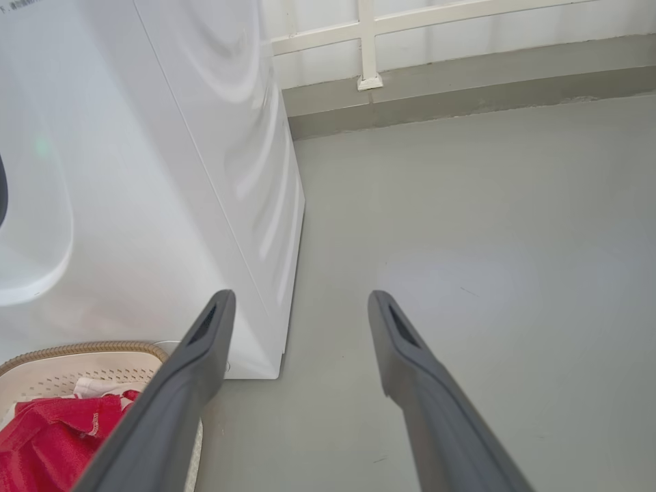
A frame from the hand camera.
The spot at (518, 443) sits 36.9 cm from the camera.
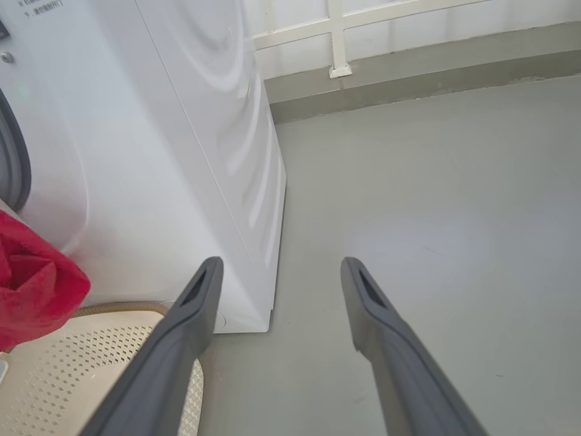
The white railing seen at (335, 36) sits 88.9 cm from the camera.
